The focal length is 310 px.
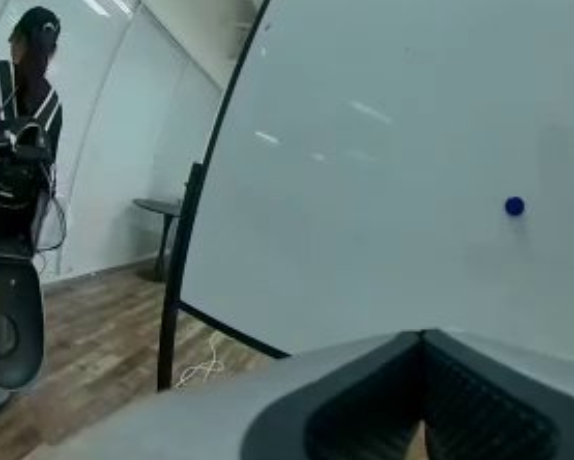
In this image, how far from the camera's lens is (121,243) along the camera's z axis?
131.49 inches

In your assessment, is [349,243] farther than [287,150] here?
No

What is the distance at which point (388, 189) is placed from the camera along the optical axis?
507mm

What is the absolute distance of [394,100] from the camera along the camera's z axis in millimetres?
501

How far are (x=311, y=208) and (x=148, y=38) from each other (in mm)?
2899

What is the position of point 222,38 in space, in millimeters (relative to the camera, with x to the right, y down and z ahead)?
(-918, -2245, 3519)

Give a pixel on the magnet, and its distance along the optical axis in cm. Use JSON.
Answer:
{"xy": [514, 210], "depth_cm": 39.0}

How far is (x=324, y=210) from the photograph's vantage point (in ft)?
1.883

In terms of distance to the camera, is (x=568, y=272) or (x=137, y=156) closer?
(x=568, y=272)

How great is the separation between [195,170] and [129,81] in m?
2.495

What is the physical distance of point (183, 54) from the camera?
3083mm

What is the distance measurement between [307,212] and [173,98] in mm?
3230

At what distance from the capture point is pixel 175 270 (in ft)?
2.577

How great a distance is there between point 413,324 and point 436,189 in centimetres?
22.7

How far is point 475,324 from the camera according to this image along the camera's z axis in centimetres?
42.7

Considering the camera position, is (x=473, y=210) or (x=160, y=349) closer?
(x=473, y=210)

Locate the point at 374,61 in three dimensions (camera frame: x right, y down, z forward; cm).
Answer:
(14.9, -32.2, 52.5)

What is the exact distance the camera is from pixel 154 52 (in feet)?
9.011
